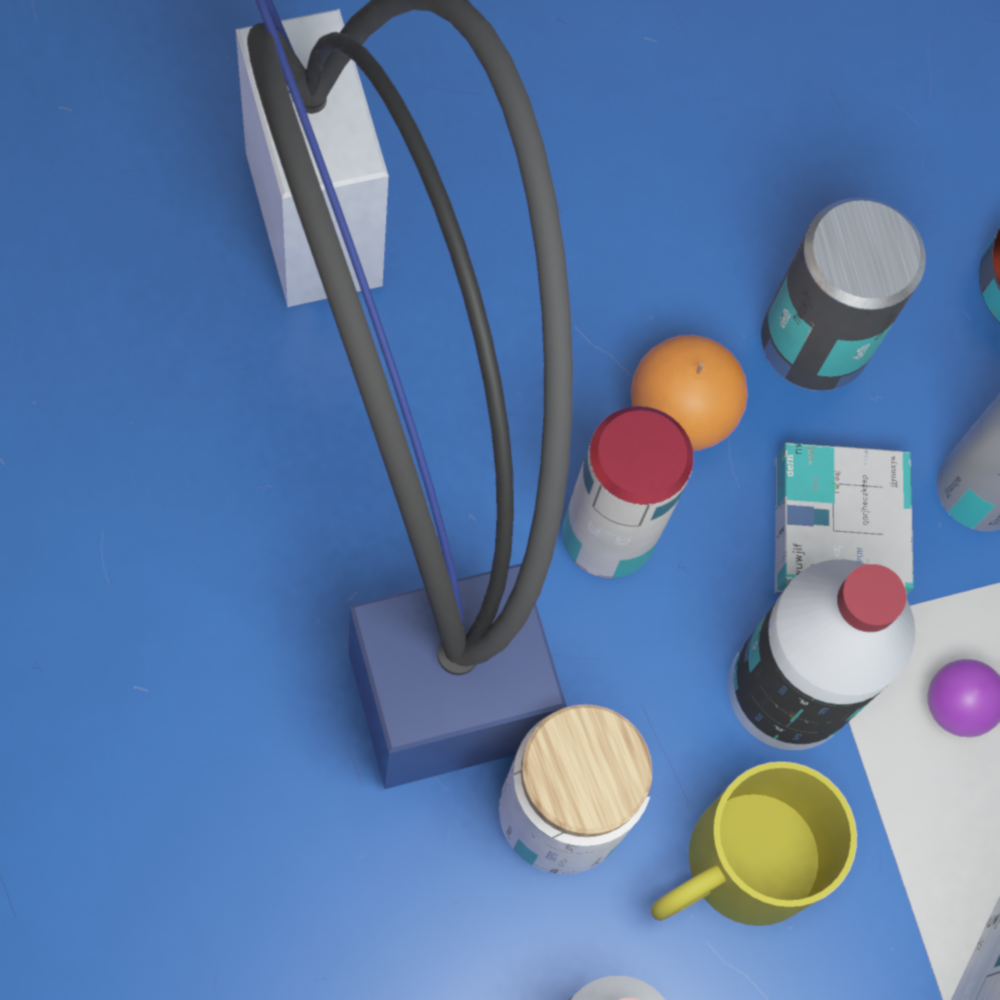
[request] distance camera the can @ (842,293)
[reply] Looks like 104.8 cm.
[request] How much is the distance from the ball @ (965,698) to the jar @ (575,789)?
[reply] Somewhere around 24.2 cm.
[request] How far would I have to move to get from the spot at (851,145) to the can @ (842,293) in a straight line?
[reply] They're about 20.5 cm apart.
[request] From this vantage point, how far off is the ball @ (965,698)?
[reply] It's 106.2 cm away.
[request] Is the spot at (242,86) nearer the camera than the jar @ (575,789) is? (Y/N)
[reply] N
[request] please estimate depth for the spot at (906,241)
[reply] That's 106.1 cm.
